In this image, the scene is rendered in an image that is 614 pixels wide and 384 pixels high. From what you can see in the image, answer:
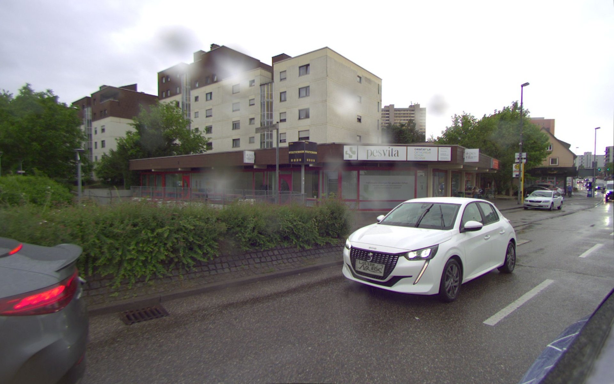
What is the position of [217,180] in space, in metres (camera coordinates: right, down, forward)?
(-7.46, -0.65, 27.89)

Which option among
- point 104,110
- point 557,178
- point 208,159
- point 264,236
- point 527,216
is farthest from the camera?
point 104,110

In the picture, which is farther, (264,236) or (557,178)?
(557,178)

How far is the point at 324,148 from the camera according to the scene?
18997mm

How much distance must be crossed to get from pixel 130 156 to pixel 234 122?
672 inches

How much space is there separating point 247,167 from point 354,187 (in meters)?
9.25

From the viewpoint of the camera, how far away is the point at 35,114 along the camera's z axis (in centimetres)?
3423

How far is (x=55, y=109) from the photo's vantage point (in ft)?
114

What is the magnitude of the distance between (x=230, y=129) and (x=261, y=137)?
7.03 m

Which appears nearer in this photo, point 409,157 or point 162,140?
point 409,157

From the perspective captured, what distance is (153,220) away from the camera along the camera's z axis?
5079 millimetres

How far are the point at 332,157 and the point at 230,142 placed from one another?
3480 centimetres

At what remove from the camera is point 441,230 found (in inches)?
185

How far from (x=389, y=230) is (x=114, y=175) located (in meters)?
60.4

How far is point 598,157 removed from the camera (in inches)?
1868

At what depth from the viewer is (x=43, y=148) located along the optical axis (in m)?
41.0

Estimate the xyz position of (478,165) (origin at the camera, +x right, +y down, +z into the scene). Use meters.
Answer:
(13.72, -1.74, 24.76)

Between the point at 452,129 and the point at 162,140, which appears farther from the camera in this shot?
the point at 452,129

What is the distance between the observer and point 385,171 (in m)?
20.3

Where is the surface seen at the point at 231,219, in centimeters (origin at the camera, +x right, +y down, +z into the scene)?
(-138, 57, 611)

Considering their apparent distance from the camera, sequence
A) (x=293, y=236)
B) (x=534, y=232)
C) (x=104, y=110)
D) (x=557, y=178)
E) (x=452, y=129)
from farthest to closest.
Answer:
(x=104, y=110), (x=557, y=178), (x=452, y=129), (x=534, y=232), (x=293, y=236)

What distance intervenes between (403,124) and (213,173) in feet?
161

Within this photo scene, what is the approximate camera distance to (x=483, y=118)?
4116 centimetres
